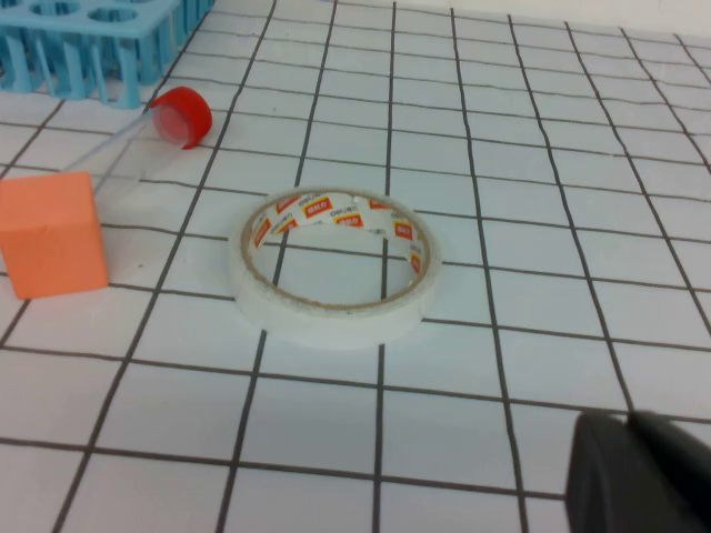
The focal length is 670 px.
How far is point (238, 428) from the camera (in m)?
0.251
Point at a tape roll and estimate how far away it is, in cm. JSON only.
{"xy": [309, 322], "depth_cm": 27.5}
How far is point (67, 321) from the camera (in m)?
0.281
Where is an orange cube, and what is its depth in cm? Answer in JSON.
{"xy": [50, 230], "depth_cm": 26.8}
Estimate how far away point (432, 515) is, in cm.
23.4
